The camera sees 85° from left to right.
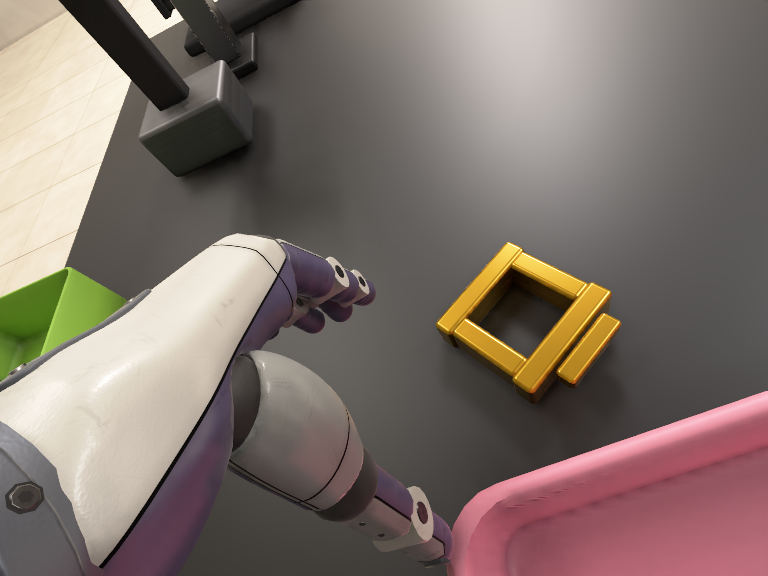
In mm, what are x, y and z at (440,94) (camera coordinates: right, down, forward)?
(71, -243, 524)

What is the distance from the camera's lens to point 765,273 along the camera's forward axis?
28.9cm

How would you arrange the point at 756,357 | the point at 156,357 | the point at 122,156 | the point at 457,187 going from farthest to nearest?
the point at 122,156, the point at 457,187, the point at 756,357, the point at 156,357

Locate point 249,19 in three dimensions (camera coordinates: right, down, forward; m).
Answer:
(-0.277, -0.553, 0.858)

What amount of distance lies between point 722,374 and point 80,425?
1.099 ft

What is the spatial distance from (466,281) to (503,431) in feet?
0.43

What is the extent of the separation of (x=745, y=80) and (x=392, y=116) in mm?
355

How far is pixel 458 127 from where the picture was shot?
0.48 meters

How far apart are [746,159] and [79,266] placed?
800 millimetres

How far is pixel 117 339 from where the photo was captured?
0.262 ft

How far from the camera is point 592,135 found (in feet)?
1.33

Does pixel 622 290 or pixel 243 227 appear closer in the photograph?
pixel 622 290

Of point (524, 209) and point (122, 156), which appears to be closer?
point (524, 209)

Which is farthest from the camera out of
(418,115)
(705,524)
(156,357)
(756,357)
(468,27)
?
(468,27)

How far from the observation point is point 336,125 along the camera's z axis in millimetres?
570

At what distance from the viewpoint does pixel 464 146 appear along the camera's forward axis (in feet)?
1.51

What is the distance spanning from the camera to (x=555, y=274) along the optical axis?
0.31m

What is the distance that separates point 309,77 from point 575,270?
21.17 inches

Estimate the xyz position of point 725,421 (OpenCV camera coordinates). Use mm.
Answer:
(122, 48, 149)

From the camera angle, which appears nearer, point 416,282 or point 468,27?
point 416,282

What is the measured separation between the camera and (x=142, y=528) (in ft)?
0.21

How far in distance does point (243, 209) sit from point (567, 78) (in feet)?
1.36

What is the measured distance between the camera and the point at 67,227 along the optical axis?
2.29 meters
